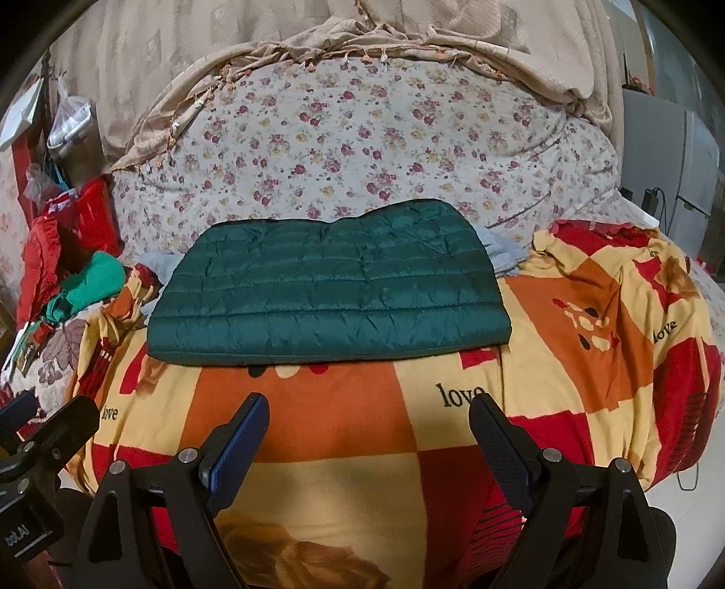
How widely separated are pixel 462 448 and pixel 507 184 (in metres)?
0.59

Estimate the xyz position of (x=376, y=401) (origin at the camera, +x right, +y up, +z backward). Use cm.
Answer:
(1.2, -8.2, -27.9)

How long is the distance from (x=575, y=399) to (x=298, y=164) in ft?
2.12

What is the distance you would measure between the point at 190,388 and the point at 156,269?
391 millimetres

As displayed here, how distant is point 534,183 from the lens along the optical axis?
20.58 inches

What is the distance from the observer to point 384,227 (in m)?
0.41

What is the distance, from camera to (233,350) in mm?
288

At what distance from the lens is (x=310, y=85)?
0.47 metres

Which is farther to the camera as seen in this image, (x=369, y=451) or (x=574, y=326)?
(x=574, y=326)

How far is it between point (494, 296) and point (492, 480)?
19.9 cm

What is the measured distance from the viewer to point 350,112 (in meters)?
0.50

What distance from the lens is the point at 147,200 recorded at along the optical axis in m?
0.56

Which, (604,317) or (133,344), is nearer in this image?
(604,317)

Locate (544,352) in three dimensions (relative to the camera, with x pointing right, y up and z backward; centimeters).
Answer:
(22.7, -3.9, -29.9)

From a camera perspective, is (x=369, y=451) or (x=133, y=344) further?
(x=133, y=344)

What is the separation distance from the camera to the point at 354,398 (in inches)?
11.22

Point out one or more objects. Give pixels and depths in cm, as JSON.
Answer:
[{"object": "green quilted jacket", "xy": [329, 286], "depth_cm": 30.4}, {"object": "floral bedding", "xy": [363, 145], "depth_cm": 52.2}]

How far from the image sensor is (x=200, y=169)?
1.785 feet
